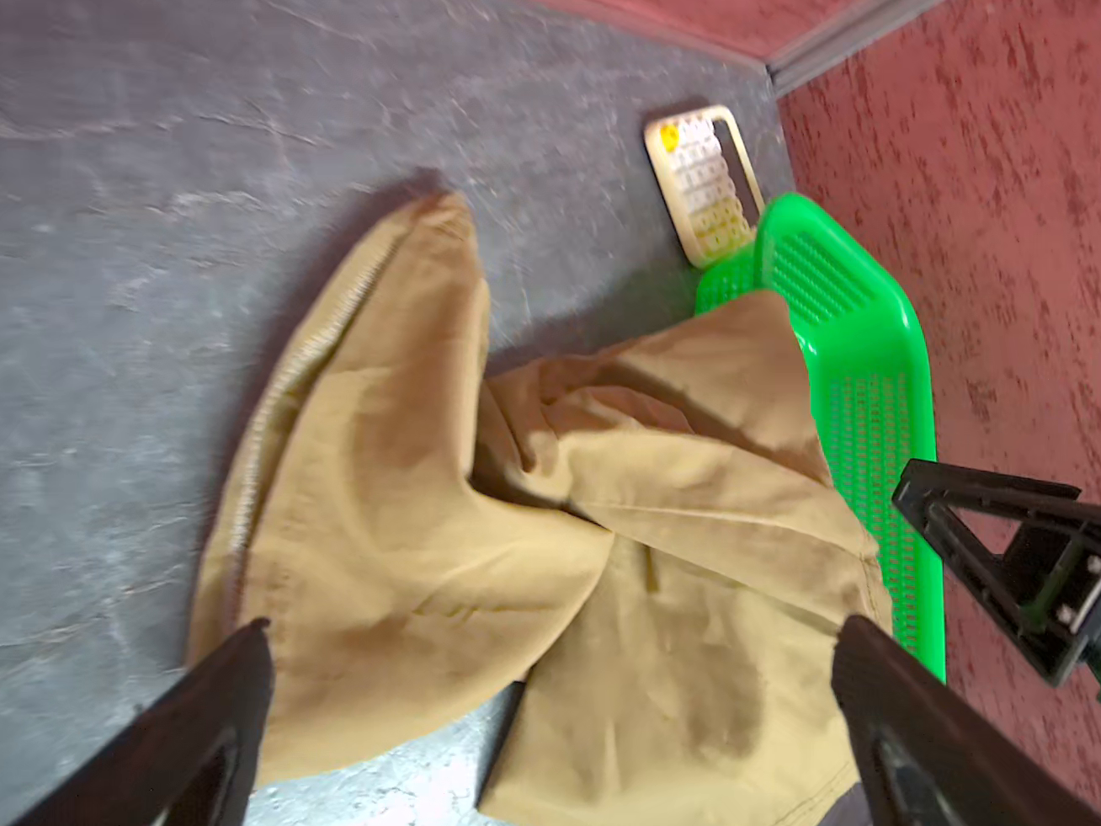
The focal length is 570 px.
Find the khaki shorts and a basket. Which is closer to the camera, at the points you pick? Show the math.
Khaki shorts: at (453, 510), depth ≈ 27.9 cm
Basket: at (872, 317), depth ≈ 55.0 cm
Depths: 27.9 < 55.0
Closer to the camera: khaki shorts
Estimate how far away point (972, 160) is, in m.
0.592
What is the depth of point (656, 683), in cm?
30.8
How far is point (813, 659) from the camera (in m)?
0.303
